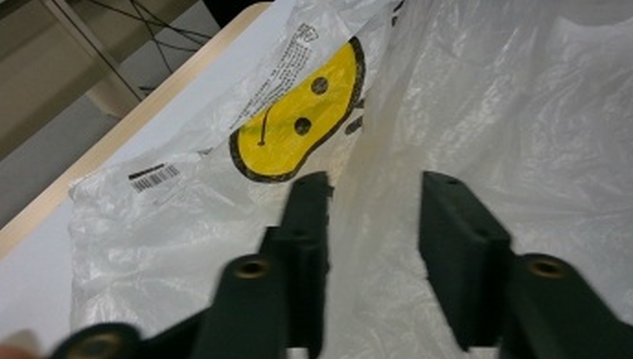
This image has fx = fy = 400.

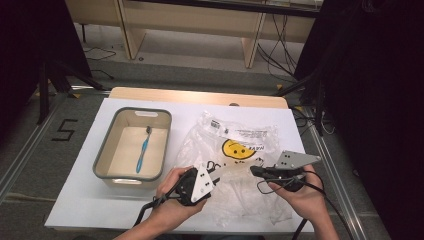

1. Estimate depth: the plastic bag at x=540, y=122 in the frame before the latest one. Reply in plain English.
Seen from the camera, the plastic bag at x=540, y=122 in the frame before the latest one lies at a depth of 0.257 meters.
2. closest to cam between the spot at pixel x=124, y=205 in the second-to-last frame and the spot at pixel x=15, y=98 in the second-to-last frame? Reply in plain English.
Of the spot at pixel x=15, y=98 in the second-to-last frame and the spot at pixel x=124, y=205 in the second-to-last frame, the one nearer the lens is the spot at pixel x=124, y=205 in the second-to-last frame.
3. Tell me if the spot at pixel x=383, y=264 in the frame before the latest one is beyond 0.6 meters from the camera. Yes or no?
no
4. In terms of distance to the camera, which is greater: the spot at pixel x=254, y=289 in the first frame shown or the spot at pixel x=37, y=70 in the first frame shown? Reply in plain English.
Measured from the camera, the farther of the spot at pixel x=254, y=289 in the first frame shown and the spot at pixel x=37, y=70 in the first frame shown is the spot at pixel x=37, y=70 in the first frame shown.
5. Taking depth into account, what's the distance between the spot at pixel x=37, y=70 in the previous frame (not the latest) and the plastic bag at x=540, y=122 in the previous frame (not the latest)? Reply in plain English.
The spot at pixel x=37, y=70 in the previous frame (not the latest) and the plastic bag at x=540, y=122 in the previous frame (not the latest) sit about 1.619 meters from each other.
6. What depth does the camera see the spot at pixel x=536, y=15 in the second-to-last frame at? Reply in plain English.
The spot at pixel x=536, y=15 in the second-to-last frame sits 0.302 meters from the camera.
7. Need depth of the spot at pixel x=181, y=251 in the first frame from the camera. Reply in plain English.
In camera coordinates, the spot at pixel x=181, y=251 in the first frame has a depth of 0.302 meters.
